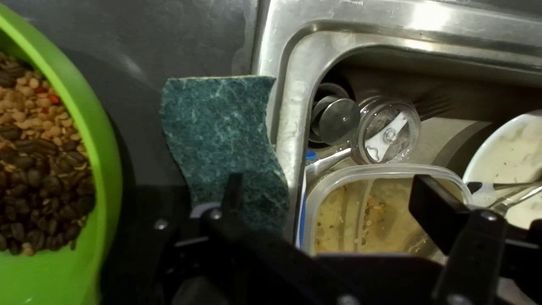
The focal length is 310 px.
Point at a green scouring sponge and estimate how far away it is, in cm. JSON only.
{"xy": [219, 118], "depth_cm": 19.0}
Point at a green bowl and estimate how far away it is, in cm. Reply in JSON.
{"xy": [102, 144], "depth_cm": 12.9}
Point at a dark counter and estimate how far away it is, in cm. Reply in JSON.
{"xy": [203, 34], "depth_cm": 19.8}
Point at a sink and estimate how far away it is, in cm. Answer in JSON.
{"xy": [292, 109], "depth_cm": 21.7}
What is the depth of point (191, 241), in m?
0.11
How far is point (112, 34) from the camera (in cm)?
18.9
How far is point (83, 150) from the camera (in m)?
0.17
